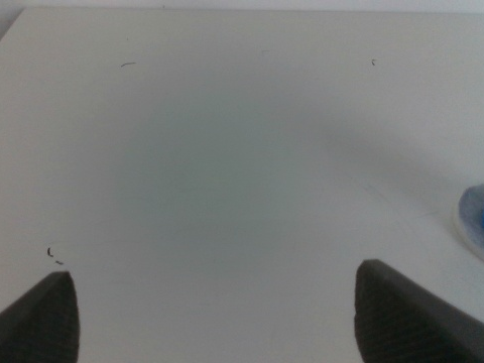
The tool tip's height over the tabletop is 11.5 centimetres.
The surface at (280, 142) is 0.0 centimetres above the tabletop.
